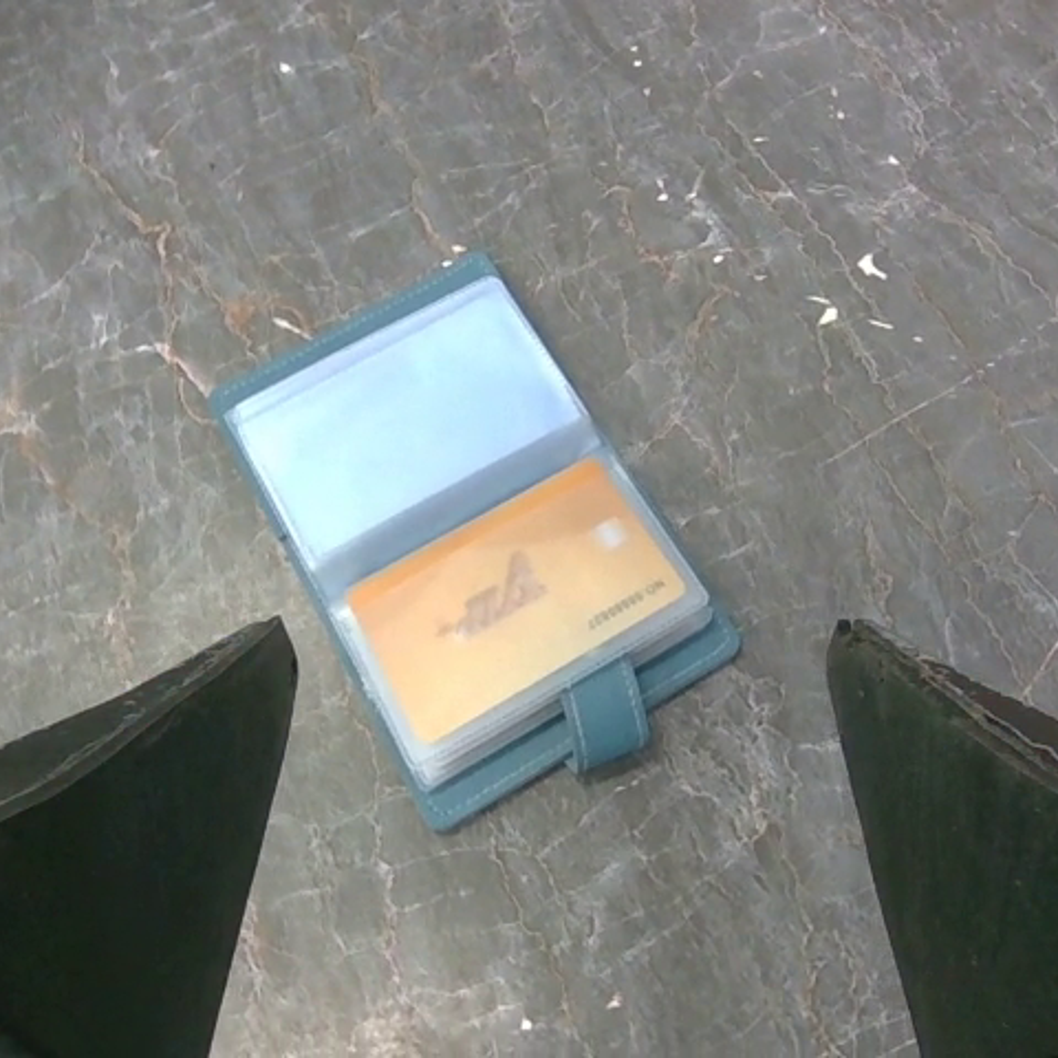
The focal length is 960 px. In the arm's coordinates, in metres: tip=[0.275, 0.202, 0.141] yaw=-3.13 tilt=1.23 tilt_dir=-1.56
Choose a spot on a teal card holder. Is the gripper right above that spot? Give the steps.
Teal card holder: pixel (596, 732)
Where the gripper would land: (553, 741)
Error right in the picture ≈ 0.011 m
Error up in the picture ≈ 0.001 m
Picture right, in the arm's axes = (cos(yaw), sin(yaw)) = (cos(-3.13), sin(-3.13)) = (-1.000, -0.012)
Picture up, in the arm's axes = (-sin(yaw), cos(yaw)) = (0.012, -1.000)
Move = error right × picture right + error up × picture up = 0.011 × (-1.000, -0.012) + 0.001 × (0.012, -1.000) = (-0.011, -0.001) m
Goal = tip + move = (0.275, 0.202) + (-0.011, -0.001) = (0.264, 0.201) m
Distance to move = √((-0.011)² + (-0.001)²) = 0.011 m
Lined up (within 0.02 m)? 0.011 < 0.02, so yes
